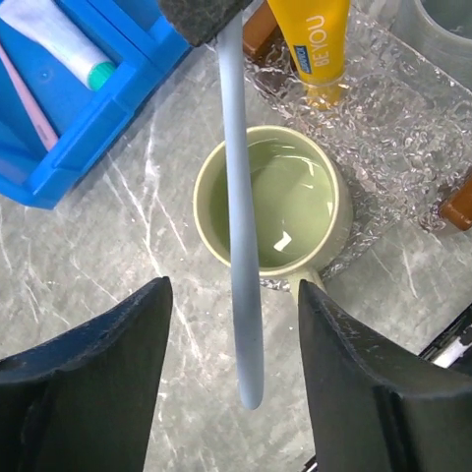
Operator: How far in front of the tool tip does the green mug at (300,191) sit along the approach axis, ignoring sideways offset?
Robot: Approx. 15.7 cm.
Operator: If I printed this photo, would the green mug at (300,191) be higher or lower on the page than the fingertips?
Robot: Higher.
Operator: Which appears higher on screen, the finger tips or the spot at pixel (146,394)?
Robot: The finger tips.
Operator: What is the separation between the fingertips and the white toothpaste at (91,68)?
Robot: Approx. 28.8 cm.
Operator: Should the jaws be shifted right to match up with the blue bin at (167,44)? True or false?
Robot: False.
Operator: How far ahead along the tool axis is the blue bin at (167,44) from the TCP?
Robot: Approx. 23.9 cm.
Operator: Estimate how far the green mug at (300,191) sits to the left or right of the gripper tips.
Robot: Right by 4.2 cm.
